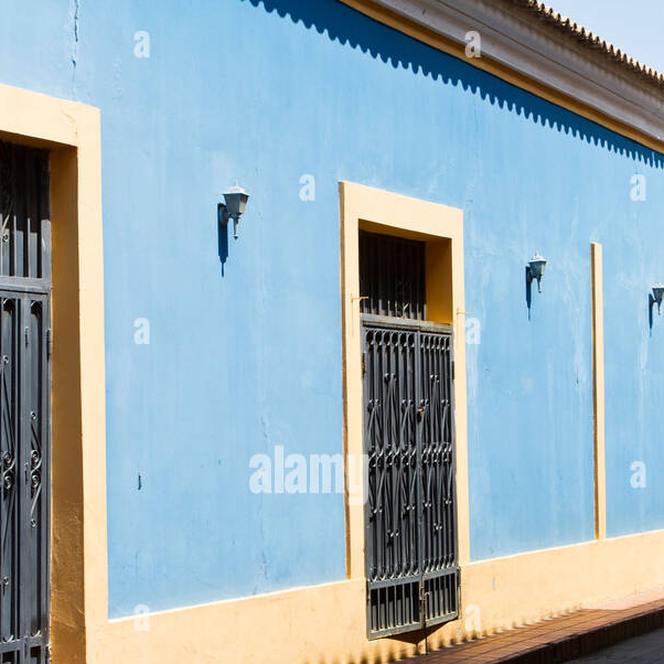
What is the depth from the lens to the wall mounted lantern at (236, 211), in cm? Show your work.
Opposite edges: (244, 189), (232, 236)
Physical size parallel to the image plane ~ 29.1 cm
Apparent size = sqrt((244 - 232)**2 + (236 - 189)**2) = 49 px
Focal length ~ 1560 px
Depth = focal length * physical size / apparent size = 1560 * 29.1 / 49 = 926.4 cm
